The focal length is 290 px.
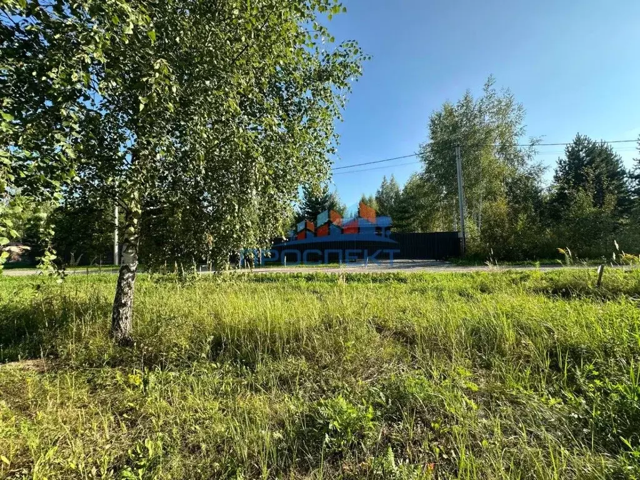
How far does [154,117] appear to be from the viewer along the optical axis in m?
2.38

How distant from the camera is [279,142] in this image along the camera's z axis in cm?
331

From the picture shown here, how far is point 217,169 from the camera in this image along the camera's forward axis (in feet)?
9.73

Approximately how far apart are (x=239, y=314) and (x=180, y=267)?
37.0 inches

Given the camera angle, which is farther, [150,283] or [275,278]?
[275,278]

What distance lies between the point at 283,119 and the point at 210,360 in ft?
9.02

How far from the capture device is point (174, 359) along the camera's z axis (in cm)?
304

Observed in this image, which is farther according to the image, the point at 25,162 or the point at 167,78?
the point at 167,78

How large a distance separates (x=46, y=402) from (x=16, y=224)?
153 centimetres

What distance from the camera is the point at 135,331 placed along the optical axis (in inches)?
145

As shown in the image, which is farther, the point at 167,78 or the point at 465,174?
the point at 465,174

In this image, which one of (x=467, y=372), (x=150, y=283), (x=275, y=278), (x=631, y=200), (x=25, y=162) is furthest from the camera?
(x=631, y=200)

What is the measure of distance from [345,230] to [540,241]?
11713 millimetres

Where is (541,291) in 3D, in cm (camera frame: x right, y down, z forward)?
(411, 96, 545)

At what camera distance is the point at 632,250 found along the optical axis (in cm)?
1251

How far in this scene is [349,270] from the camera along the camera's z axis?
39.2ft

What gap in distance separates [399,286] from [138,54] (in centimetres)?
591

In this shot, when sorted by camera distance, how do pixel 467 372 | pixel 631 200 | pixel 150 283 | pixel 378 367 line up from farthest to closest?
pixel 631 200 > pixel 150 283 > pixel 378 367 > pixel 467 372

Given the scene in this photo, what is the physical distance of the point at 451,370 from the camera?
2436 mm

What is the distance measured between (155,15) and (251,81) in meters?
0.87

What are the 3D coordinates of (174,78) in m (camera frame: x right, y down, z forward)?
(-1.12, -1.24, 2.25)

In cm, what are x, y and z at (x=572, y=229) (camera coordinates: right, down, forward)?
(1204, -49, 1398)

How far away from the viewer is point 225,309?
13.1ft
